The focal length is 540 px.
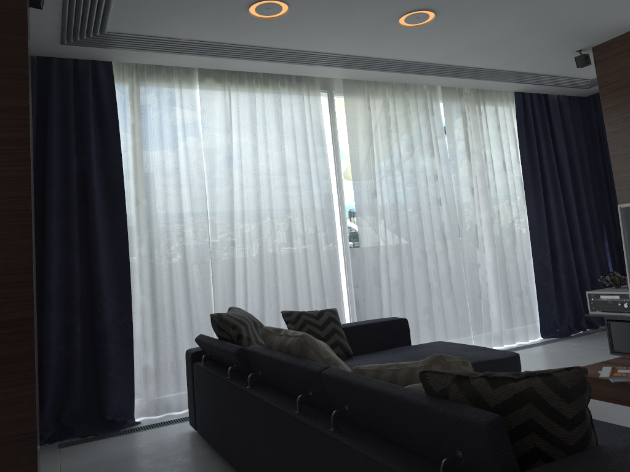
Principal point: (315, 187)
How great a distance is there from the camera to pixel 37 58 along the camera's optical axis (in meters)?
3.80

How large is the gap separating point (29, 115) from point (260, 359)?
1.42 meters

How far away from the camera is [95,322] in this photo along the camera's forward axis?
3677 mm

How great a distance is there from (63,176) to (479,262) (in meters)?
3.68

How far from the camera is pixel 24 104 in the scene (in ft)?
7.21

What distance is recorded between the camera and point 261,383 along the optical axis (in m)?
2.53

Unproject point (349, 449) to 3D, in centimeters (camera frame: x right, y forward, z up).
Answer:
(10, 159, -77)

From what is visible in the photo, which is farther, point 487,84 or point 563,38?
point 487,84

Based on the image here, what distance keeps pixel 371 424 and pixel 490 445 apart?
0.54 meters

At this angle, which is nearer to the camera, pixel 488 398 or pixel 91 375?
pixel 488 398

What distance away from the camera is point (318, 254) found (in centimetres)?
450

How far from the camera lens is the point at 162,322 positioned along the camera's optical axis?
3942 mm

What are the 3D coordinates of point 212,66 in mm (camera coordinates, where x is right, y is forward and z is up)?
(-799, 4237, 943)

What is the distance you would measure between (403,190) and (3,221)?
3.50 metres

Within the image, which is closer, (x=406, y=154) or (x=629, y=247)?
(x=629, y=247)

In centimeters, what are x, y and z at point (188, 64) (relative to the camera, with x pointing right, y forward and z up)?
(-97, 415, 94)

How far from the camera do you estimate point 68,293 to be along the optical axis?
11.9ft

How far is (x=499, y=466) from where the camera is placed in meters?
1.18

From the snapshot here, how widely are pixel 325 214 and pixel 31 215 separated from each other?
2.79 metres

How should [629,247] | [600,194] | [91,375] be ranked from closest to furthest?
[91,375] → [629,247] → [600,194]

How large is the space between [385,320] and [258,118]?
6.30 ft

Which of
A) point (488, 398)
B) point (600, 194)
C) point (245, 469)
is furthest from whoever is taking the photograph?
point (600, 194)

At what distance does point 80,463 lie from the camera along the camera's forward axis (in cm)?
299
